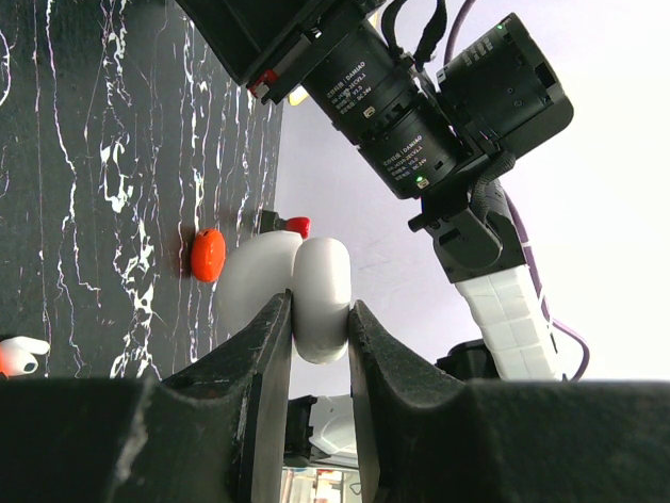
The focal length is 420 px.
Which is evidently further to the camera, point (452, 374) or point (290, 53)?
point (452, 374)

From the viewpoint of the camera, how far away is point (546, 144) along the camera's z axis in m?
0.750

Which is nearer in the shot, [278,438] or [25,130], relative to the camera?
[278,438]

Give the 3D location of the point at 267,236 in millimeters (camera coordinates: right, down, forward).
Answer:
(-26, -6, 160)

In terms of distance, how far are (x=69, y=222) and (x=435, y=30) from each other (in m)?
0.246

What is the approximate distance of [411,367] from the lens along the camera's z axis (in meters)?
0.084

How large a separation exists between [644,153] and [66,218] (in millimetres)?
886

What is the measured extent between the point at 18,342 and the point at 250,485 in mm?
149

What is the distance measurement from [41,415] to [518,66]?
262 millimetres

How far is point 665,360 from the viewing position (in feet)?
2.712

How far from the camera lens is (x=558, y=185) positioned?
0.765 meters

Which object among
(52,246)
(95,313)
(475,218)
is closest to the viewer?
(52,246)

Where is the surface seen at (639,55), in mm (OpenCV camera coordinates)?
(517, -331, 715)

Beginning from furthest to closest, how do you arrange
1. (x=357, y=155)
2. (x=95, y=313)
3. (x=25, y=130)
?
(x=357, y=155) → (x=95, y=313) → (x=25, y=130)

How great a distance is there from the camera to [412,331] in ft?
2.796

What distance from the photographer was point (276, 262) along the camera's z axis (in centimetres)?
15.4

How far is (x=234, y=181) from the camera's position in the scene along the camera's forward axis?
1.571ft

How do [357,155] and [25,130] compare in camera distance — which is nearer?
[25,130]

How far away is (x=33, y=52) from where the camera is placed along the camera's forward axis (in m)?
0.161

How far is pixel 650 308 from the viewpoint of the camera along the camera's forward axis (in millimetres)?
804

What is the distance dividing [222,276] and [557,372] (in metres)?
0.367

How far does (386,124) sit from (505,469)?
9.91 inches

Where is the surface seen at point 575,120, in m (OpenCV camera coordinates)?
(0.424, -0.230, 0.740)
